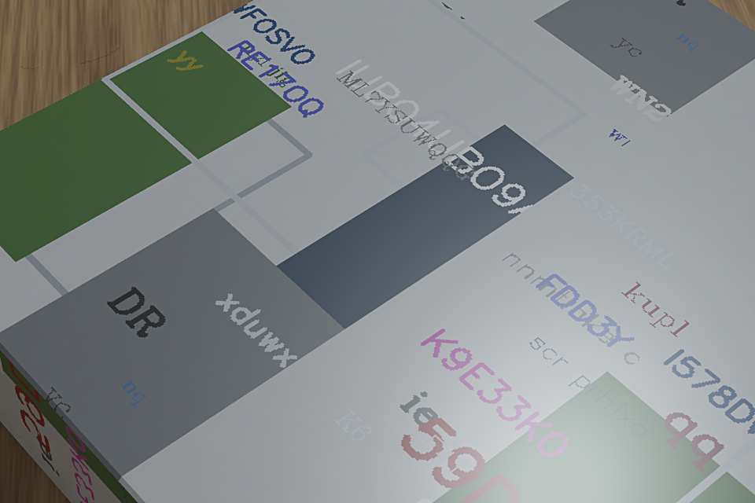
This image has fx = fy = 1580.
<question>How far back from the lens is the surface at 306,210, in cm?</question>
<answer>34.0 cm</answer>
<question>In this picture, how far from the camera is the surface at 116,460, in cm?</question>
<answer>29.6 cm</answer>
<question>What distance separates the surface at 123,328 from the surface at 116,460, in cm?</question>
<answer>3.2 cm</answer>
